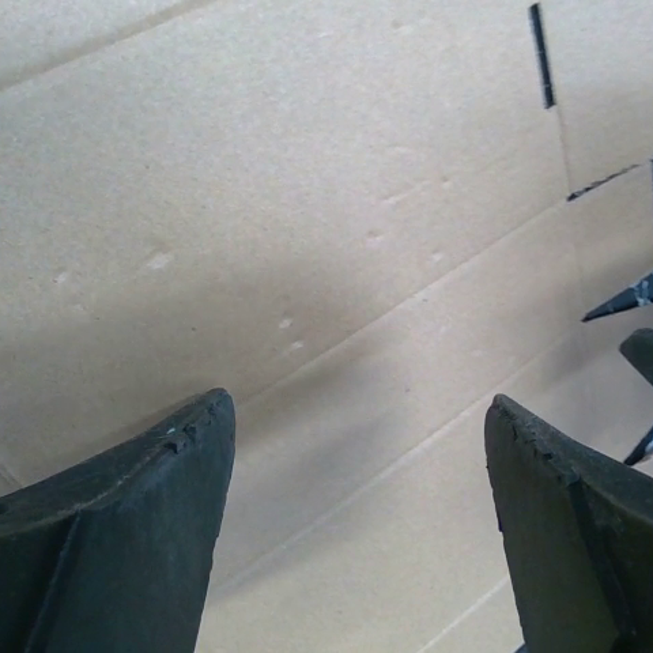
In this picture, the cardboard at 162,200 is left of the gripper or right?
Pretty sure it's left.
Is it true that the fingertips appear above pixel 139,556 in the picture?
Yes.
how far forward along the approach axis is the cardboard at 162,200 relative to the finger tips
2.6 cm ahead.
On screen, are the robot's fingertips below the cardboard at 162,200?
Yes.
